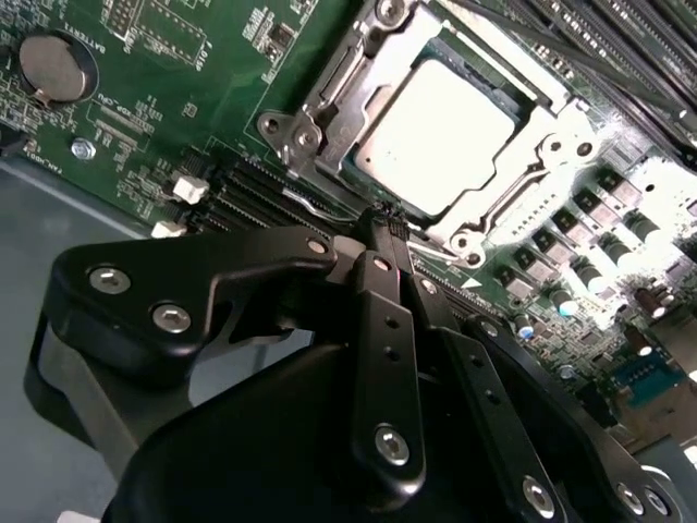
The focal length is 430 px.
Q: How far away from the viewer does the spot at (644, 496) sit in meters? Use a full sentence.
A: The picture puts the spot at (644, 496) at a depth of 0.080 m.
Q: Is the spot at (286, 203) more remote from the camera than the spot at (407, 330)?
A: Yep
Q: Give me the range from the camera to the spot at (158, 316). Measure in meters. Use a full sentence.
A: Looking through the camera, the spot at (158, 316) is about 0.071 m away.
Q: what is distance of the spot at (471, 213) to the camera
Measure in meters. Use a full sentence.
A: The camera sees the spot at (471, 213) at a depth of 0.158 m.
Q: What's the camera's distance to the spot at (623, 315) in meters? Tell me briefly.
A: The camera depth at the spot at (623, 315) is 0.190 m.
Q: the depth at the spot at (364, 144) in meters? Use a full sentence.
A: The camera sees the spot at (364, 144) at a depth of 0.144 m.
